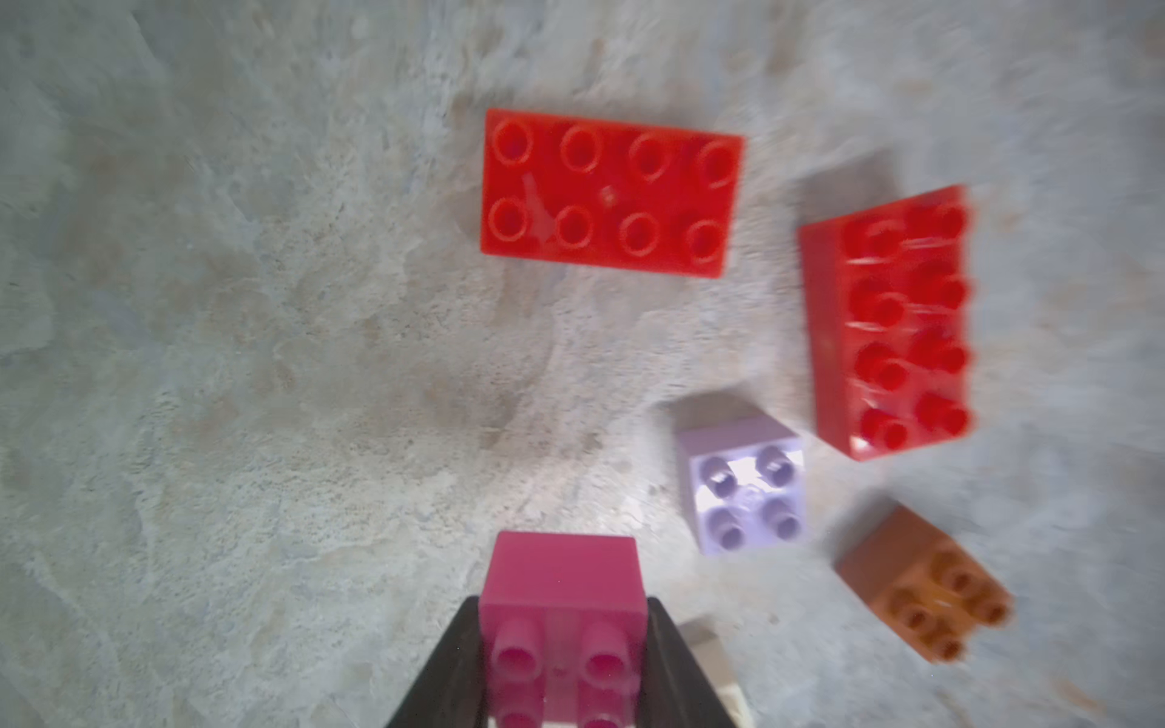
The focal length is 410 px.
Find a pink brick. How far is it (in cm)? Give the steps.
Pixel: (564, 600)
Edges: (481, 629), (645, 629)
Apparent size = 645 − 481 = 164 px
Actual size ≈ 3.1 cm
Distance from the camera = focal length × actual size ÷ apparent size = 410 × 3.1 ÷ 164 = 7.8 cm
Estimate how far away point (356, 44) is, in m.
0.11
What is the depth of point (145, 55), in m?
0.11
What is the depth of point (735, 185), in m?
0.10
